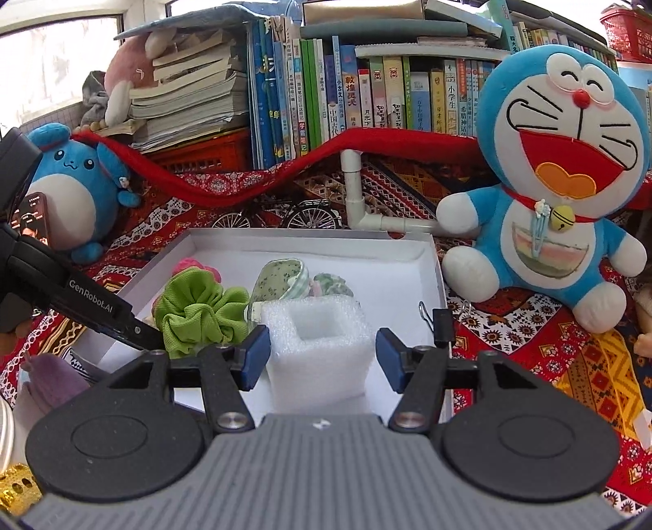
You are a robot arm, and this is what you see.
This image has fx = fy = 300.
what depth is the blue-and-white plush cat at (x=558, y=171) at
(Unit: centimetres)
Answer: The depth is 17.4 centimetres.
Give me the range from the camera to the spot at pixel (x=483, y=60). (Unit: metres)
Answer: I'd say 0.289 metres.
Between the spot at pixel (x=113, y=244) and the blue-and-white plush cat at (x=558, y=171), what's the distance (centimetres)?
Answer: I'd say 61.1 centimetres.
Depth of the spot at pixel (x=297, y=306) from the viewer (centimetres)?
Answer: 15.9 centimetres, roughly.
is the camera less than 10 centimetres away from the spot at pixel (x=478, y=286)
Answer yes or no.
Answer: no
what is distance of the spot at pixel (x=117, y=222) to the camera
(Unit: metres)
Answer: It's about 0.445 metres away.
